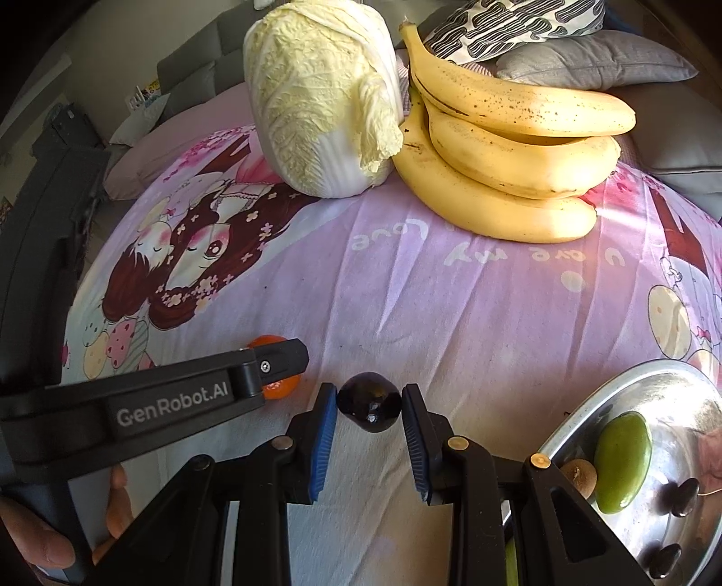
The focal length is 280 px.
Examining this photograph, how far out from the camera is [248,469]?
0.060m

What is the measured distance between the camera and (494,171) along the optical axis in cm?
14.1

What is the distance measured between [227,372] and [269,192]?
0.799 ft

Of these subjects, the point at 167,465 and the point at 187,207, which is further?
the point at 187,207

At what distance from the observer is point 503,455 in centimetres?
11.8

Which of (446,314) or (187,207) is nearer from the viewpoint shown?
(446,314)

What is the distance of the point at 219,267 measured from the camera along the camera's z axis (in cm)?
22.1

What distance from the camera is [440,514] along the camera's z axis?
0.111 m

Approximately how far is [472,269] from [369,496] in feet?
0.487

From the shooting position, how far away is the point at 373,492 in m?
0.124

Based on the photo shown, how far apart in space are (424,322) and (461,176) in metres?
0.103

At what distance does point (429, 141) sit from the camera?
0.529 feet

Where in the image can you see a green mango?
(623, 460)

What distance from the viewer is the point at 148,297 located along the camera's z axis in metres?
0.235

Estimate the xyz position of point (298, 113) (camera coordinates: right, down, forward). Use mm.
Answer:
(-40, -121, 127)

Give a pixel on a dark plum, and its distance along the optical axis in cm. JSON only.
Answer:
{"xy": [370, 402], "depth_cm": 11.3}

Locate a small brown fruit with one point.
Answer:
[582, 478]

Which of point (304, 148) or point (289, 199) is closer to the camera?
point (304, 148)

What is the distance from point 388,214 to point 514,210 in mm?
93

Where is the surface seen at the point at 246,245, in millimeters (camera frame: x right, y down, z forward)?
(-107, -65, 225)
